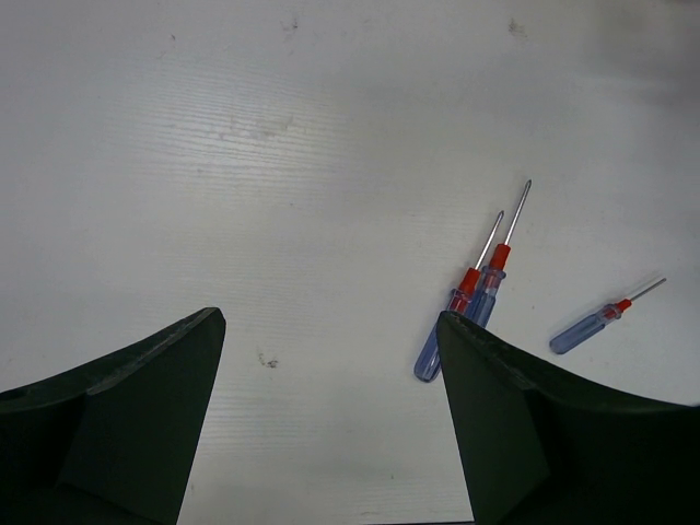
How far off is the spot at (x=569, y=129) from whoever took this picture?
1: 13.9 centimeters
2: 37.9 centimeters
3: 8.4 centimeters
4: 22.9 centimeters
2
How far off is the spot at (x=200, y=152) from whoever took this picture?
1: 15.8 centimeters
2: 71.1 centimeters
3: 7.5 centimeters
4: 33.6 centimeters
4
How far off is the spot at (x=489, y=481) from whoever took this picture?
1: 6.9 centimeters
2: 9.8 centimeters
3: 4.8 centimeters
2
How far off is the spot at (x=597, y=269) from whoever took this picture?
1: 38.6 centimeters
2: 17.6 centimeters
1
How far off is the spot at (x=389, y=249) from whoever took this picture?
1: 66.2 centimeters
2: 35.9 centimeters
2
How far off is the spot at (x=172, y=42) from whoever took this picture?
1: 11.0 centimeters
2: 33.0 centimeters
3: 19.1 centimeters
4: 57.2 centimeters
2
